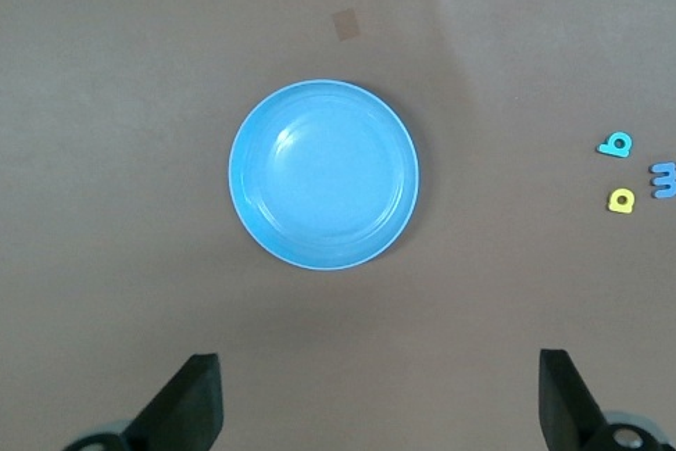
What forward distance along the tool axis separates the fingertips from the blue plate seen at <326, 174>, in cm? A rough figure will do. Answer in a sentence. Ignoring sideways offset, the blue plate seen at <326, 174> is ahead of the fingertips along the approach axis by 41 cm.
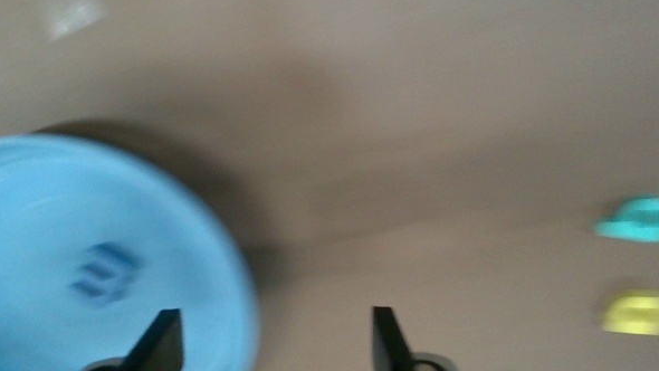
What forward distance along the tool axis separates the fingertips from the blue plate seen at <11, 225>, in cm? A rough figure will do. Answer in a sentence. Ignoring sideways offset, the blue plate seen at <11, 225> is ahead of the fingertips along the approach axis by 8 cm.
